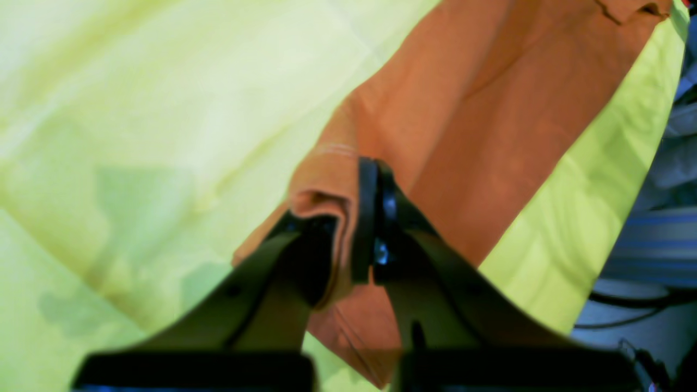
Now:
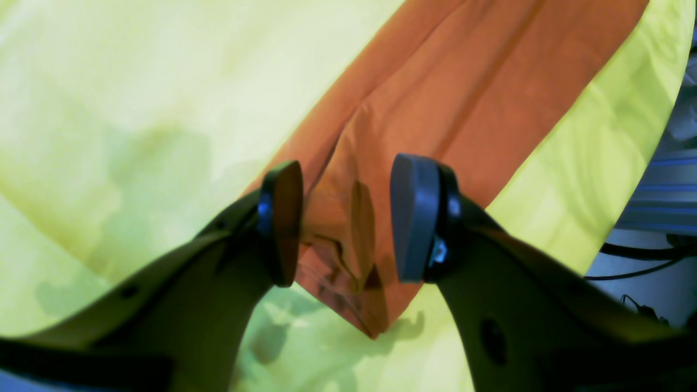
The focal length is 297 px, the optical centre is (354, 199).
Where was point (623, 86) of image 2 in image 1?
[595, 156]
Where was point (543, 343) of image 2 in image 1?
on the gripper
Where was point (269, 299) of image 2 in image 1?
hidden
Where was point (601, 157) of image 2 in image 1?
[580, 217]
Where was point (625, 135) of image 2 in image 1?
[600, 198]
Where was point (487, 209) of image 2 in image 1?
[479, 265]
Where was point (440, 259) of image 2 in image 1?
on the gripper
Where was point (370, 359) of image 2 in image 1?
out of view
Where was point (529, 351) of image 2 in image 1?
on the gripper
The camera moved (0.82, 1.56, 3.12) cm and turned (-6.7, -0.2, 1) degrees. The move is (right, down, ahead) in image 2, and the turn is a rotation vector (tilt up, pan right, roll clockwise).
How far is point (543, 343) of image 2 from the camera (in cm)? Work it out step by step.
In image 1: it moves with the camera, so can't triangulate
Depth by eye ~ 5.8 cm
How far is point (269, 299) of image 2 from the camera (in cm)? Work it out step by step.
In image 1: hidden, so can't triangulate
Depth by eye ~ 16.6 cm
